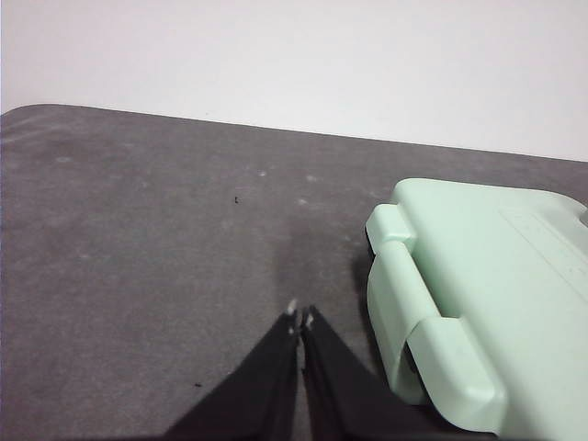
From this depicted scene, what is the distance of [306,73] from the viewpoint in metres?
0.672

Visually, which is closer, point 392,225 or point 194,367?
point 194,367

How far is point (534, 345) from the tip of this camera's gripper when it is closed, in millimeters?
129

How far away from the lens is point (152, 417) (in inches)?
9.11

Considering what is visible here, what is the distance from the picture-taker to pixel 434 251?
10.41 inches

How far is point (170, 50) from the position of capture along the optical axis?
64.1 centimetres

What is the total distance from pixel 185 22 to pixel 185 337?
51.5cm

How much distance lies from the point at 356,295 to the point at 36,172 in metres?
0.372

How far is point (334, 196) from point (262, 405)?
1.455 feet

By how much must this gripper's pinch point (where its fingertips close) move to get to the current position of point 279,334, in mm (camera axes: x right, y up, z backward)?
(-6, 2, 23)

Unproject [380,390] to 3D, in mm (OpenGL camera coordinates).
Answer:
(15, -31, -77)

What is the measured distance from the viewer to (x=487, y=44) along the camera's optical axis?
0.667 meters

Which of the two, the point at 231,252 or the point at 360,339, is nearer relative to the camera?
the point at 360,339

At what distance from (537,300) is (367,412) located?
0.190 meters

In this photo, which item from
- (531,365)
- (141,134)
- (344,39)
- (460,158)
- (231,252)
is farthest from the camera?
(460,158)

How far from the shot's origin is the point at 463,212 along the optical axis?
30.7 centimetres

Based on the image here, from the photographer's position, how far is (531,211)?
0.321 meters

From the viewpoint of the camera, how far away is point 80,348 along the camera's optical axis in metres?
0.265

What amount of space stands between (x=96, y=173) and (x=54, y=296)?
21.4 cm

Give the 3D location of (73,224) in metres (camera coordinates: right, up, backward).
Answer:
(-0.207, -0.003, -0.381)

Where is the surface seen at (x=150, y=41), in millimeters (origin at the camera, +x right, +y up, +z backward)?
(-228, 271, -634)

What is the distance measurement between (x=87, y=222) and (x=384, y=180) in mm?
367

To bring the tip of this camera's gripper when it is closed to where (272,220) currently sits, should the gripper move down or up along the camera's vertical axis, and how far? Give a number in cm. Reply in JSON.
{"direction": "up", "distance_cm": 3.1}

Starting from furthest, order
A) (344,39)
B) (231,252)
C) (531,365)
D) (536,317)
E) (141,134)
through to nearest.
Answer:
(344,39) > (141,134) > (231,252) > (536,317) > (531,365)

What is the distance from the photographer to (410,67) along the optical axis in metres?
0.678

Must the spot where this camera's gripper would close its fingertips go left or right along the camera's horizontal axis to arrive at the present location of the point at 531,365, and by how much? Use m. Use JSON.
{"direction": "right", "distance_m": 0.099}

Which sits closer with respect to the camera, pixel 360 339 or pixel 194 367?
pixel 194 367
